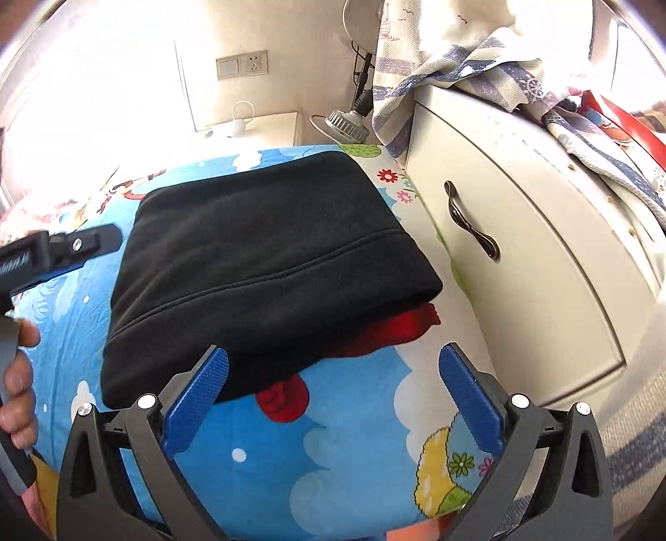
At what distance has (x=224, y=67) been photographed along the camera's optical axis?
565mm

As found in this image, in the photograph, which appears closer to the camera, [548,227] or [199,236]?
[548,227]

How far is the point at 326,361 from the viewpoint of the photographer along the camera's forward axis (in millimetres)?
219

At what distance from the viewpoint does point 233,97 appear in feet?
2.159

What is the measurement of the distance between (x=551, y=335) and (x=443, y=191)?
0.753 feet

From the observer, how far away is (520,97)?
0.196m

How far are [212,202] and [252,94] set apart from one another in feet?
2.199

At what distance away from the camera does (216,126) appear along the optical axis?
691mm

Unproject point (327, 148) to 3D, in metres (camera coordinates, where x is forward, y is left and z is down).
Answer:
(0.469, 0.013, -0.254)

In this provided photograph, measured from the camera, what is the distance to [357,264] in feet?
0.609

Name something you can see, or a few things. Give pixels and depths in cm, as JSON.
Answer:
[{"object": "cream cabinet", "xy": [541, 258], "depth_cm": 15.2}]

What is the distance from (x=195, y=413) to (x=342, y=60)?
91.7 centimetres

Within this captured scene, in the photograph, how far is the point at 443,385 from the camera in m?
0.204

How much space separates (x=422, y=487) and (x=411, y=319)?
16.2 centimetres

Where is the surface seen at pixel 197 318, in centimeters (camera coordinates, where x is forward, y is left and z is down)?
(16.0, 9.5, 3.0)

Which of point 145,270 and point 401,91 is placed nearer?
point 145,270

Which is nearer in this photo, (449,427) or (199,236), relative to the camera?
(449,427)

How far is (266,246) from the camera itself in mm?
208
